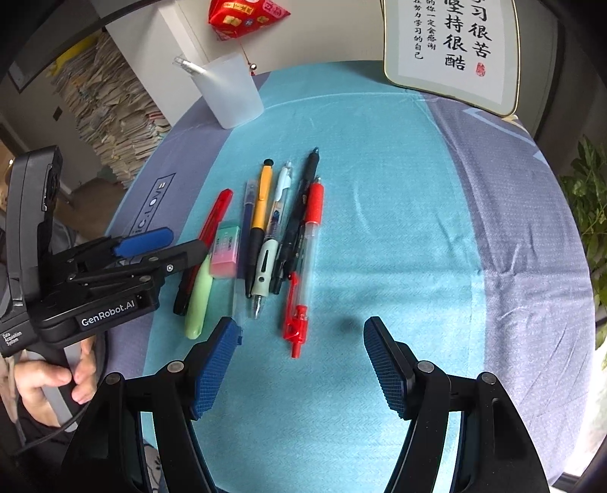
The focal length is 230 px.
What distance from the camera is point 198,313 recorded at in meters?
0.15

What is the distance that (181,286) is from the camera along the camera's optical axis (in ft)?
0.55

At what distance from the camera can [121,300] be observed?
91 millimetres

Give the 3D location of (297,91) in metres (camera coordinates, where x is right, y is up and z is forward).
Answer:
(-0.006, 0.246, 0.280)

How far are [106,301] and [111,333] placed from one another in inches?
5.88

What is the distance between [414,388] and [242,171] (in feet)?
0.74

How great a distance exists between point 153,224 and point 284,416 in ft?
0.76

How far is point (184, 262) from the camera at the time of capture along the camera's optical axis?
14.8 cm

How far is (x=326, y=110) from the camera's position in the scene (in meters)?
0.24

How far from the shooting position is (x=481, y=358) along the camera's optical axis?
0.331 ft

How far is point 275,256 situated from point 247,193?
0.241 ft

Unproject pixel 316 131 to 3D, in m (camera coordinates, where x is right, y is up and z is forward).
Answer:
(0.016, 0.136, 0.222)

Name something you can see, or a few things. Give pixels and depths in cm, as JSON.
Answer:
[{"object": "green highlighter", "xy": [199, 303], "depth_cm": 15.4}, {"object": "red pen", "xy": [305, 266], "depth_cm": 15.3}, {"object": "eraser", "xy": [226, 248], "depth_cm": 16.7}]

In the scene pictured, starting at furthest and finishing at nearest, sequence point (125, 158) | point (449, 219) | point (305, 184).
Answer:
point (125, 158) → point (305, 184) → point (449, 219)

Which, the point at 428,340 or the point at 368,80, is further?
the point at 368,80

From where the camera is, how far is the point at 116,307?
8.9 cm

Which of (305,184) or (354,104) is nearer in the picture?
(305,184)

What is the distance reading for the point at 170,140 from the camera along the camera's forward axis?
31.3cm
